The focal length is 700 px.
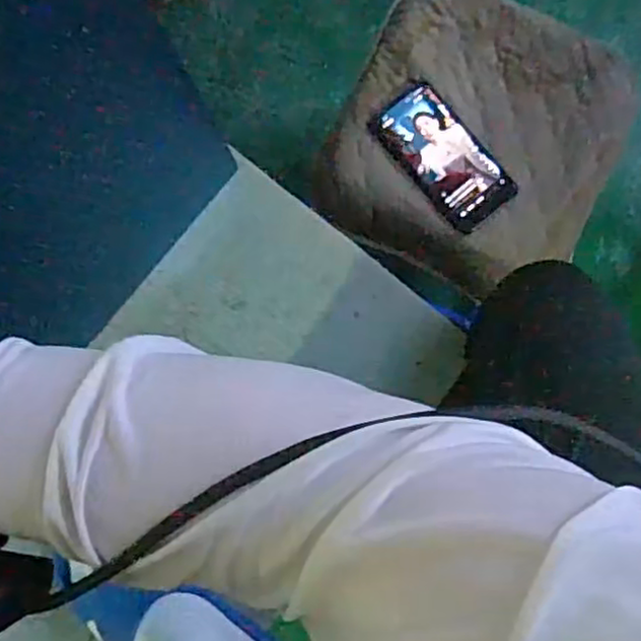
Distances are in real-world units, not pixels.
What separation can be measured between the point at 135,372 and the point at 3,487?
0.056 meters

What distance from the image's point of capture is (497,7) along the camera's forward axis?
0.791 m

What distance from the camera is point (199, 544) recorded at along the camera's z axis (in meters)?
0.231

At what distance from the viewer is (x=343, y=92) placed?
775 millimetres

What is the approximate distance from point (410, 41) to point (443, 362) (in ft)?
1.210

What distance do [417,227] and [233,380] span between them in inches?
21.22

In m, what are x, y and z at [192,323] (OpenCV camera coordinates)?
(-0.124, 0.002, 0.696)

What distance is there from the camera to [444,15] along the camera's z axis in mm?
778

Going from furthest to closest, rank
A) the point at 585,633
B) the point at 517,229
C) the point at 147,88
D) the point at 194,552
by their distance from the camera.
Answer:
the point at 517,229, the point at 147,88, the point at 194,552, the point at 585,633

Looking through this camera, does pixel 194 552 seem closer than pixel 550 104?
Yes

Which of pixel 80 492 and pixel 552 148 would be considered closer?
pixel 80 492

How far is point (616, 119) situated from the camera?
2.515 ft

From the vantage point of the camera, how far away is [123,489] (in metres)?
0.236

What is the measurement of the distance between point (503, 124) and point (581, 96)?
94 mm

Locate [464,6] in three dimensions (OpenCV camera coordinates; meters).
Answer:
(0.163, -0.355, 0.785)

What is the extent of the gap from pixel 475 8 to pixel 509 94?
0.105 m

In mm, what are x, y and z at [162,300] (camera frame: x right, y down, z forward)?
(-153, -19, 699)

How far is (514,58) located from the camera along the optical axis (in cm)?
78.6

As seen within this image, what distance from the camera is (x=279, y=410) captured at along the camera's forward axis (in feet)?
0.787

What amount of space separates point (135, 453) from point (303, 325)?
468mm

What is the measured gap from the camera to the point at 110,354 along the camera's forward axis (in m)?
0.257

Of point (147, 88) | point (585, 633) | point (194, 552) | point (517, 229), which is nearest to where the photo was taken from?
point (585, 633)

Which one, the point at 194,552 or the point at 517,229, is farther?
the point at 517,229
